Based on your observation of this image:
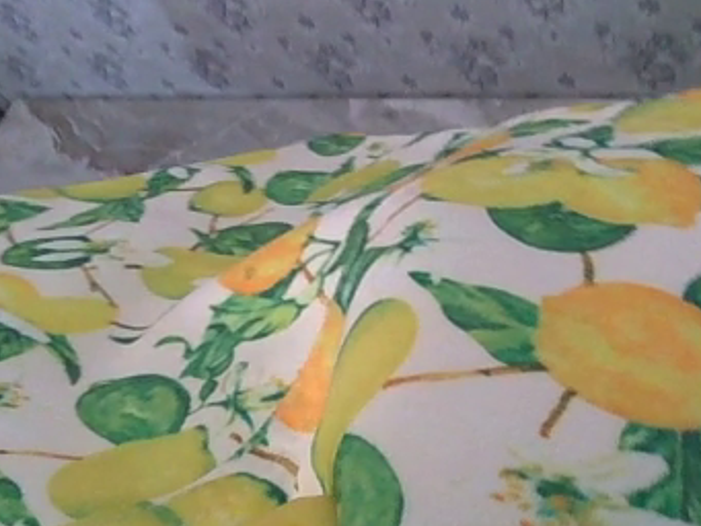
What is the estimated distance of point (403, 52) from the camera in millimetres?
561

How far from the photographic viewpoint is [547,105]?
0.548 metres

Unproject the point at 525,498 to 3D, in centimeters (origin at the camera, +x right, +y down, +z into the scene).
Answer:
(1.6, 2.2, 7.7)

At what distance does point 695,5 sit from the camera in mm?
447

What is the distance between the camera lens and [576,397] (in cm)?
8.5

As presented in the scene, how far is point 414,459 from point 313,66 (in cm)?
55.7

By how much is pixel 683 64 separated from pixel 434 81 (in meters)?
0.170

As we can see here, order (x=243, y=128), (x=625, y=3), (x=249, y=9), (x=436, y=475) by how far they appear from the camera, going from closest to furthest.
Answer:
(x=436, y=475) → (x=625, y=3) → (x=249, y=9) → (x=243, y=128)

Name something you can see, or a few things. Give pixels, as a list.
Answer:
- lemon-print skirt (539, 333)

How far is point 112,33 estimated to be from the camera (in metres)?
0.655

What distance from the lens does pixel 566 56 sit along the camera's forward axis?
51.5cm

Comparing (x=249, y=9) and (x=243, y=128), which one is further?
(x=243, y=128)

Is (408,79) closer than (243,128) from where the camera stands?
Yes

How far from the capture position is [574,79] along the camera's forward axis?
53.2 centimetres

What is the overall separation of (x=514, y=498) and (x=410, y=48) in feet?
1.673

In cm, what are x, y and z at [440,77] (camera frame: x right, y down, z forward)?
(6.5, -13.4, 57.2)

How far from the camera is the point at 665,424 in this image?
82 millimetres

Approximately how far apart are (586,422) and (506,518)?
0.014 m
